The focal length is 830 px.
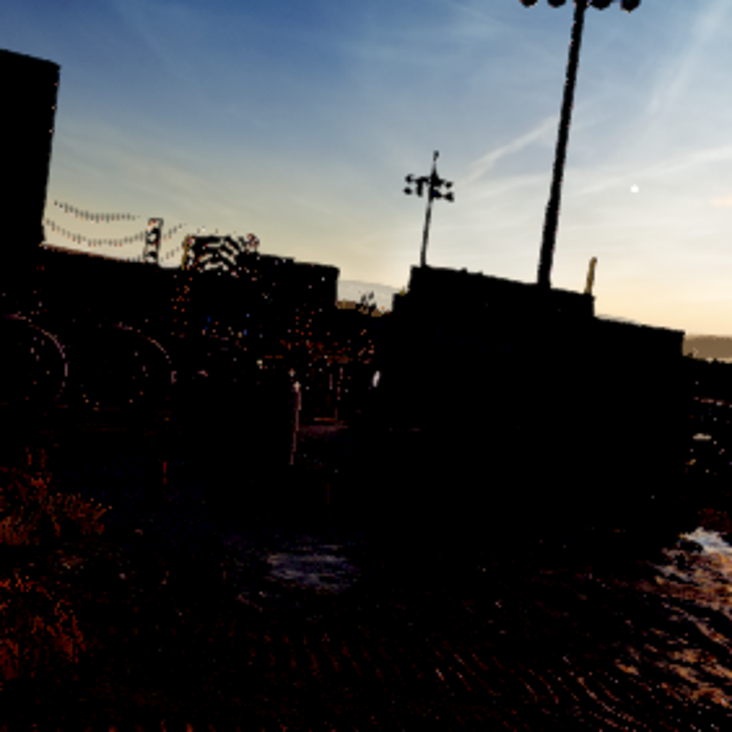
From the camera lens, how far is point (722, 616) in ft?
24.5

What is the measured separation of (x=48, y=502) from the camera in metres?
9.05

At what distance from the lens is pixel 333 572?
809 cm

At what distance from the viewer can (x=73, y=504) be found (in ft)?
28.5

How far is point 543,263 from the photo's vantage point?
64.9ft

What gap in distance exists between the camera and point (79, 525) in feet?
27.2

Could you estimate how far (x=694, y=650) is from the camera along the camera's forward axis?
6.88 meters

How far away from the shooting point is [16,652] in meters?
5.26
